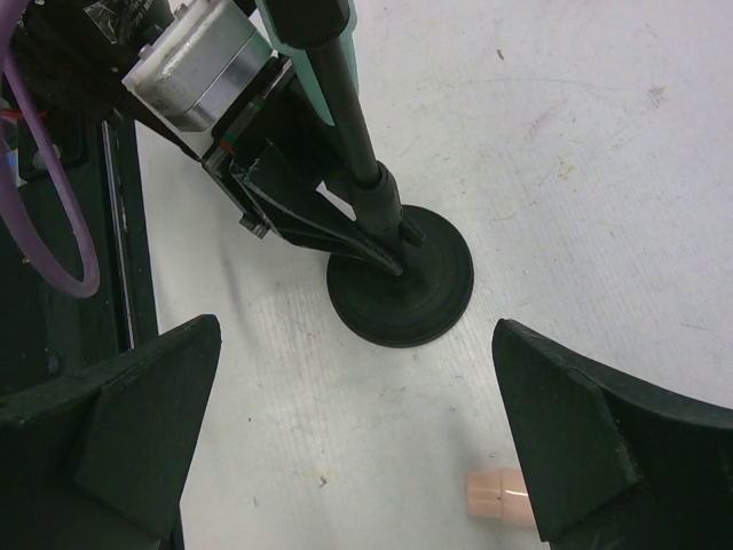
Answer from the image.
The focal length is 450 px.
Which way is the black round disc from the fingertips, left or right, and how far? The arm's lateral step to align the jaws with the black round disc is 3.3 centimeters right.
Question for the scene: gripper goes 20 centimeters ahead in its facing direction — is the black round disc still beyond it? Nope.
